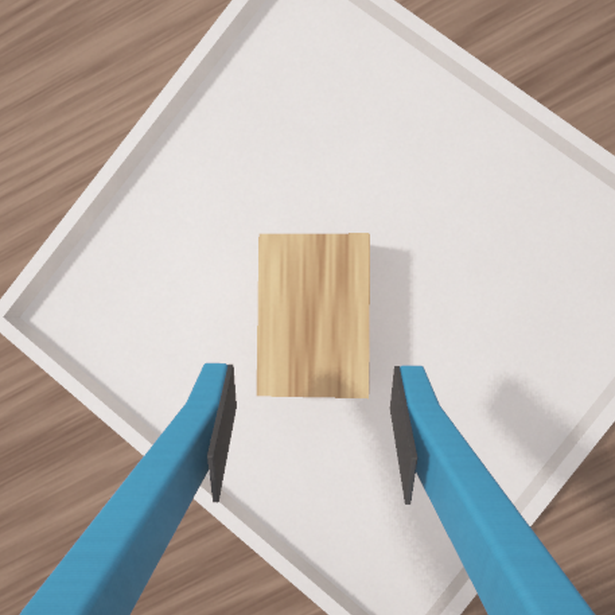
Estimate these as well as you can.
**What is the distance between the camera and the block located at <314, 315>?**
9.0 in.

**Say the depth of the tray located at <460, 281>.**
10.1 in.

**Can you tell how far the point at <538, 425> is from the camera?**
9.9 in.

**How much distance separates the camera from the point at <58, 308>?**
11.0 in.

